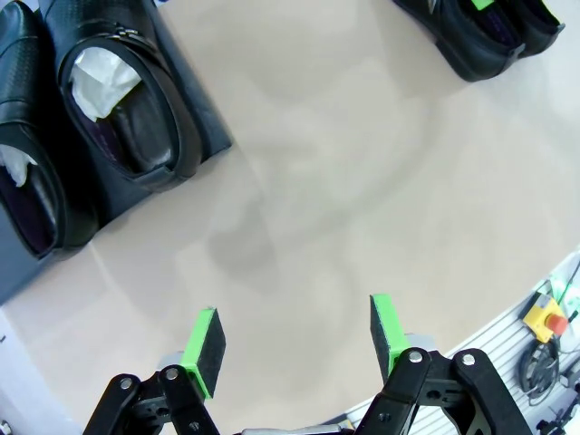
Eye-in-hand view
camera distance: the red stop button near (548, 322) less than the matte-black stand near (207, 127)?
No

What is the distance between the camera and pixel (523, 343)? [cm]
Approximately 56.8cm

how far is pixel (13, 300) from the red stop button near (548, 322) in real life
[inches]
Approximately 37.3in

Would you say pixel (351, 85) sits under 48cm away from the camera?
Yes

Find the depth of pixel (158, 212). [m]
Approximately 0.365m

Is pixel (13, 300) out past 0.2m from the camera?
Yes

